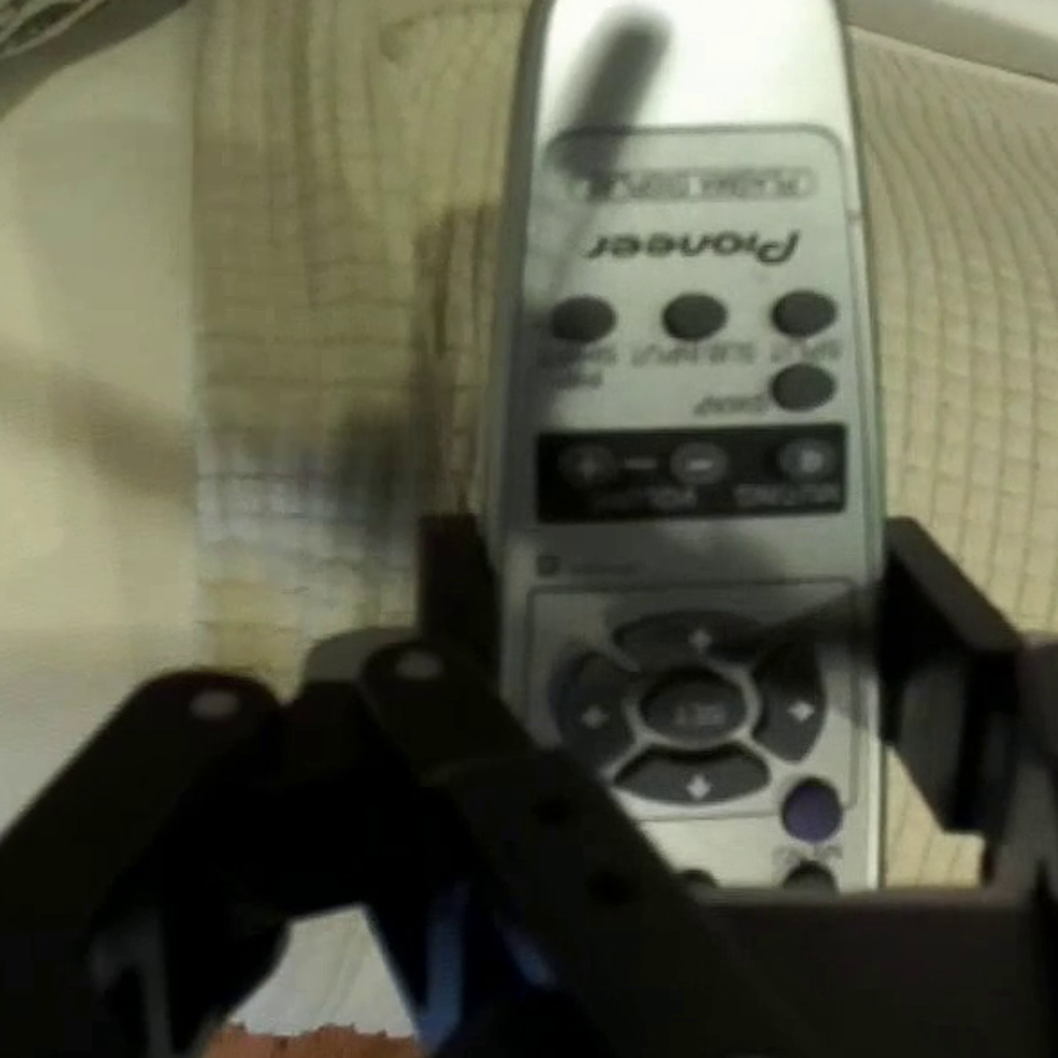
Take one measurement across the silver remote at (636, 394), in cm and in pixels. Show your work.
Real span ≈ 4.3 cm
Opposite edges: (496, 394), (878, 396)
Span in pixels = √((878 - 496)² + (396 - 394)²) = 382 px
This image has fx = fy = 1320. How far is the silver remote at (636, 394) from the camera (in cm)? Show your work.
Distance = focal length · real span / span in pixels = 1320 · 4.3 / 382 = 14.9 cm
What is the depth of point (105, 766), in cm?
10.8
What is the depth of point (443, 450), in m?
0.20
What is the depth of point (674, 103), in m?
0.14
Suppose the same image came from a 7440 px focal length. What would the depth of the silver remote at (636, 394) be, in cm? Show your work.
Distance = focal length · real span / span in pixels = 7440 · 4.3 / 382 = 83.7 cm
